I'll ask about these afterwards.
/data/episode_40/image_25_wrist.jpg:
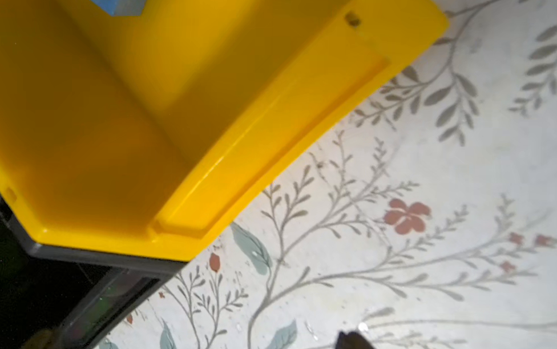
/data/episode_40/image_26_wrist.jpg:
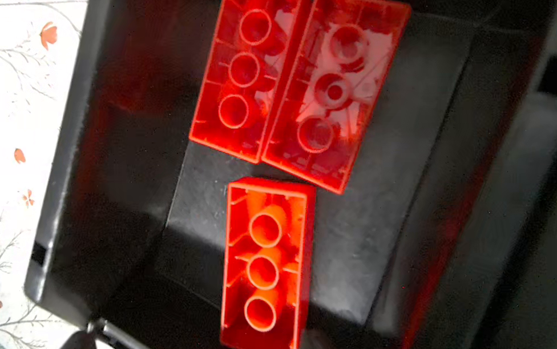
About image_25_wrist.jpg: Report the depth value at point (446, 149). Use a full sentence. The depth of point (446, 149) is 144 mm.
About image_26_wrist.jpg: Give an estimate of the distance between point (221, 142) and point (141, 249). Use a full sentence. The real-world distance between point (221, 142) and point (141, 249) is approximately 65 mm.
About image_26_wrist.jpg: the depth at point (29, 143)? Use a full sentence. The range from the camera to point (29, 143) is 211 mm.
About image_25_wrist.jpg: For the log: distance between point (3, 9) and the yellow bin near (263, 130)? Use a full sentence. The 3D distance between point (3, 9) and the yellow bin near (263, 130) comes to 131 mm.
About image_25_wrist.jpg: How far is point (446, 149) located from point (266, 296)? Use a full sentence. The straight-line distance between point (446, 149) and point (266, 296) is 101 mm.
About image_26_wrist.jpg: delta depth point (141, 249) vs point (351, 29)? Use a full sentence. From the viewpoint, point (141, 249) is farther than point (351, 29) by approximately 38 mm.
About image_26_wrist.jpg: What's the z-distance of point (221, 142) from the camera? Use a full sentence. Point (221, 142) sits 150 mm from the camera.
